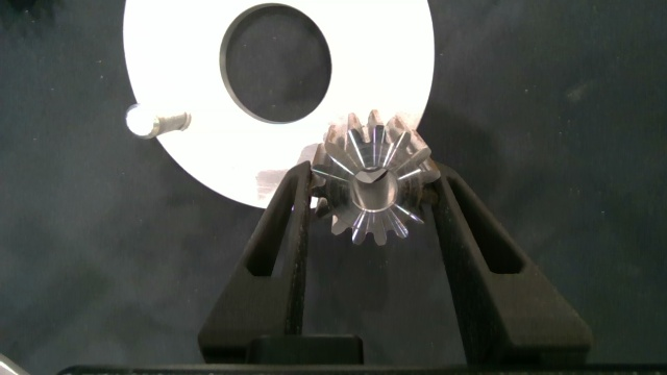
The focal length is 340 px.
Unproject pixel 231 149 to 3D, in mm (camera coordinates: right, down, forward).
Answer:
(-52, -19, 165)

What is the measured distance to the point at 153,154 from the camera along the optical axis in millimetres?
178

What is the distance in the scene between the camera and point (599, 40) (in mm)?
144

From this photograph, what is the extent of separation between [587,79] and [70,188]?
26.9 cm

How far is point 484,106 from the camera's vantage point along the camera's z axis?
0.512ft

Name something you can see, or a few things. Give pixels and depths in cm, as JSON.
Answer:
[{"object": "gear", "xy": [371, 188], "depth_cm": 10.6}]

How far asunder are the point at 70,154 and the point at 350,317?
0.594 ft

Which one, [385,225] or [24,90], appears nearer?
[385,225]

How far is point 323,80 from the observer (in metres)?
0.157

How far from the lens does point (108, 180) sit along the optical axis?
0.608ft

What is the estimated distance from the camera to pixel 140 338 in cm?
22.1

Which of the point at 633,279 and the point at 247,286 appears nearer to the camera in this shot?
the point at 247,286

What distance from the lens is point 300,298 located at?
85 millimetres

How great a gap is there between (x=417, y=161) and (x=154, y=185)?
0.486ft

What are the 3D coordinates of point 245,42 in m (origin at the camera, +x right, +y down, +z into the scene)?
(-0.043, -0.067, 0.155)

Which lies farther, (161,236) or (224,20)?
(161,236)

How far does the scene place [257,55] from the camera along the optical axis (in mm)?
157
